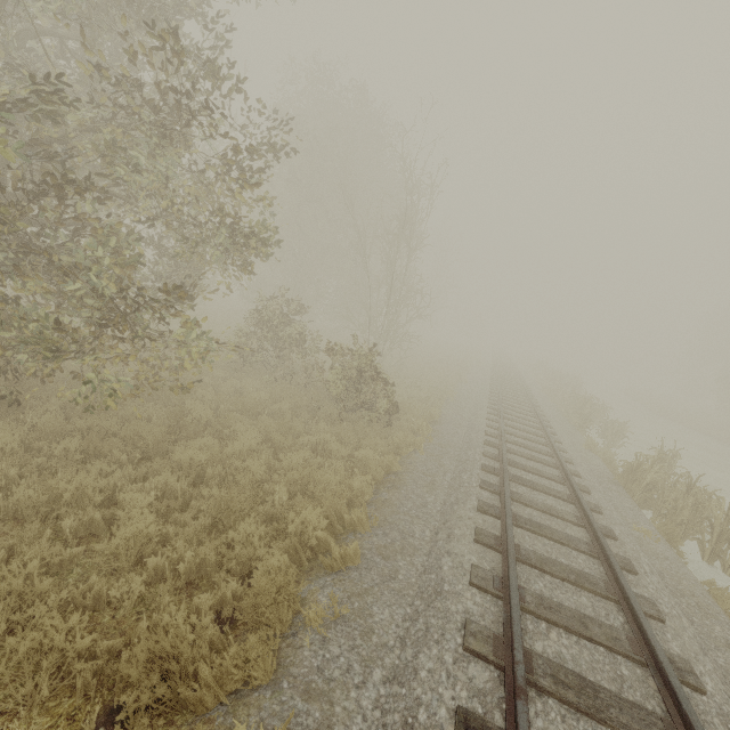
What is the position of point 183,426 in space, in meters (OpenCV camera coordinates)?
(-3.79, 1.27, 7.60)

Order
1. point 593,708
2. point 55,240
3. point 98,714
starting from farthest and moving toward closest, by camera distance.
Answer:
1. point 55,240
2. point 593,708
3. point 98,714

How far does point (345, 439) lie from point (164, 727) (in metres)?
5.99

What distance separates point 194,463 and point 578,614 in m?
6.03

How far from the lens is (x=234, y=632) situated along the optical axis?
13.1 feet

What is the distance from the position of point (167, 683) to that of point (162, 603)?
0.79 meters

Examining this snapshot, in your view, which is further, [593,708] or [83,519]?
[83,519]

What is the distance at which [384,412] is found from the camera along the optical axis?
10.9 m

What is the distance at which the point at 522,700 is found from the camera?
3.06m

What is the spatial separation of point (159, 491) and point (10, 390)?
351 cm

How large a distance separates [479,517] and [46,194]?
28.6 feet

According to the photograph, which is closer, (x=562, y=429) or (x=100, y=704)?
(x=100, y=704)

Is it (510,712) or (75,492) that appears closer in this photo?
(510,712)

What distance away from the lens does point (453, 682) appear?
331 cm

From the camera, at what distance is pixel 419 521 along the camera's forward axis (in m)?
5.95

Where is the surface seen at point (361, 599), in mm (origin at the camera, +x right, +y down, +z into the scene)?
(-45, 2659, 4141)

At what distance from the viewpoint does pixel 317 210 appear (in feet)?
75.7

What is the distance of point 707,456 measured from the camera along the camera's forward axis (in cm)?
2094

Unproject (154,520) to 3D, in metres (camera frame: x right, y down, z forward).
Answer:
(-2.92, 2.16, 5.07)

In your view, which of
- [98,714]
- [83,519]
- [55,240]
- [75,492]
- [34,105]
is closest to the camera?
[98,714]

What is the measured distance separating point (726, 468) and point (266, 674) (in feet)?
84.5

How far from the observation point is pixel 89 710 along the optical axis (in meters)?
2.88

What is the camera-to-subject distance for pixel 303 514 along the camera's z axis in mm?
5250
